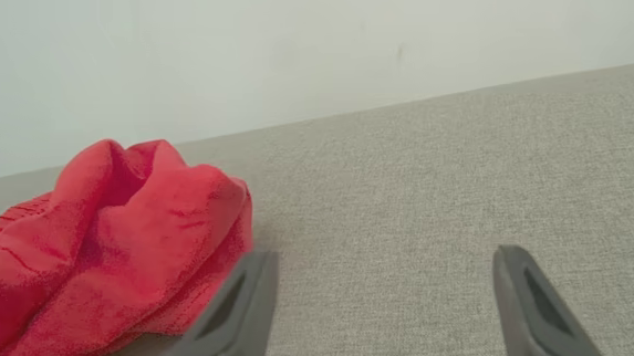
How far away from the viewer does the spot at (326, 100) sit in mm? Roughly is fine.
661
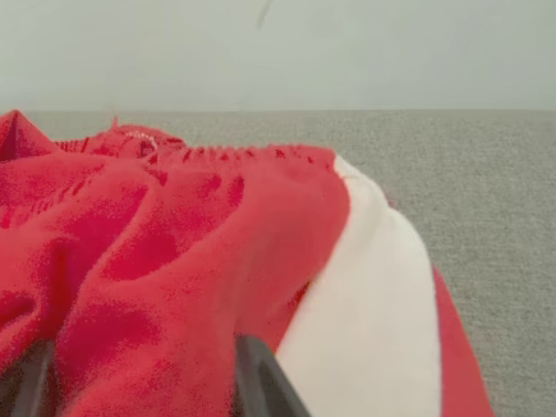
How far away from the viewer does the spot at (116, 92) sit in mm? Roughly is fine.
507
